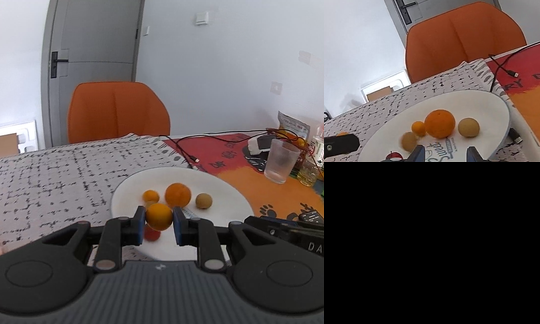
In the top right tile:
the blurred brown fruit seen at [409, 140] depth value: 29 cm
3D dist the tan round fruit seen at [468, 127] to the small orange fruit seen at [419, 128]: 8 cm
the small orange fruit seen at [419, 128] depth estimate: 31 cm
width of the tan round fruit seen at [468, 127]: 3 cm
